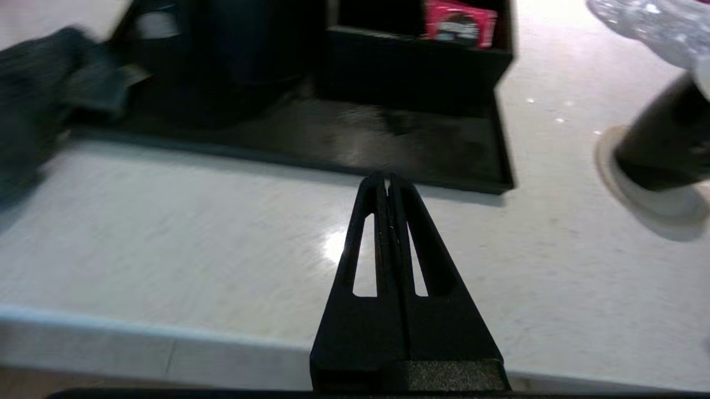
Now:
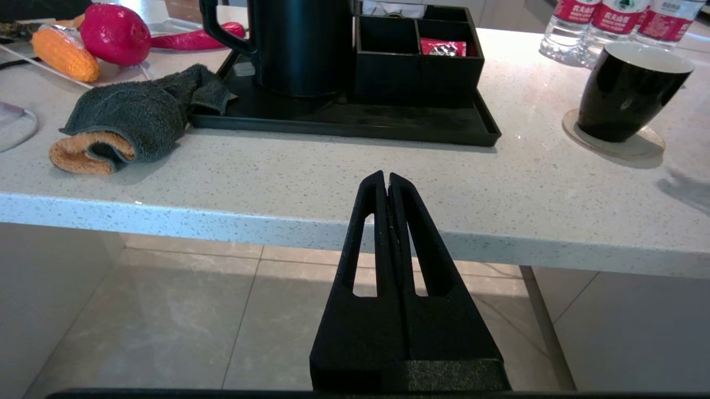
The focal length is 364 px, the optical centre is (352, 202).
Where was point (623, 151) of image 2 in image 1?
[661, 208]
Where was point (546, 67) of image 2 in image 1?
[591, 36]
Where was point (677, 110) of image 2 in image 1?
out of view
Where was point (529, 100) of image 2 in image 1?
[560, 102]
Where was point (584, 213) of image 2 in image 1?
[597, 324]
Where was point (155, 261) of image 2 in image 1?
hidden
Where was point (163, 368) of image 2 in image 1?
hidden
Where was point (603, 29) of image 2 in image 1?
out of view
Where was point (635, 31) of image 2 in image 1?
out of view
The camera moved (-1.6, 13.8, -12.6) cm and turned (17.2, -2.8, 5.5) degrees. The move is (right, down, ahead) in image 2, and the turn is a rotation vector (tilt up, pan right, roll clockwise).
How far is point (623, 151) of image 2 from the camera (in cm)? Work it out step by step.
Match in image 1: (661, 208)
Lens distortion: small
Corrected for the turn = (661, 208) rotated by (-17.2, 2.8, -5.5) degrees = (711, 290)
Disparity in y = 290 - 151 = 139 px
Pixels from centre = 290 - 202 = 88 px
Depth = (focal length * move down - pixels from centre * move ahead) / disparity = (364 * 13.8 - 88 * (-12.6)) / 139 = (5023.2 - (-1108.8)) / 139 = 6132 / 139 = 44.1 cm
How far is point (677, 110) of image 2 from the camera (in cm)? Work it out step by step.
Match in image 1: out of view, so can't triangulate
Estimated depth: about 51.8 cm
